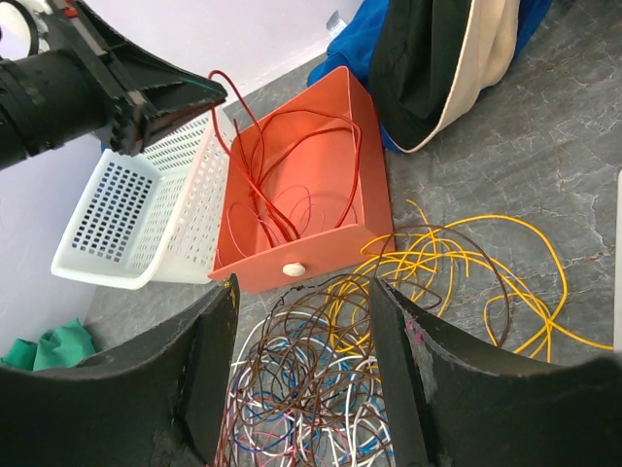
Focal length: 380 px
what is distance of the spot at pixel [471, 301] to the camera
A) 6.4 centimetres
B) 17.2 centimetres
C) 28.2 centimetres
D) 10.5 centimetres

C) 28.2 centimetres

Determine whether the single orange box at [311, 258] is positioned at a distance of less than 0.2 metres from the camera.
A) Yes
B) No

B) No

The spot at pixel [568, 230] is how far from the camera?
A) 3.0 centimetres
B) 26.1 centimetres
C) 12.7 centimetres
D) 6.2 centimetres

B) 26.1 centimetres

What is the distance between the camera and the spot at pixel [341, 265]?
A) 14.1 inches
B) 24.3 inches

A) 14.1 inches

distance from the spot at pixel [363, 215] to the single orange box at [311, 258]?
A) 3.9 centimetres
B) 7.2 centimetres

B) 7.2 centimetres

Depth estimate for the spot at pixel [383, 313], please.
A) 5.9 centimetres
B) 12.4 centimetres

B) 12.4 centimetres

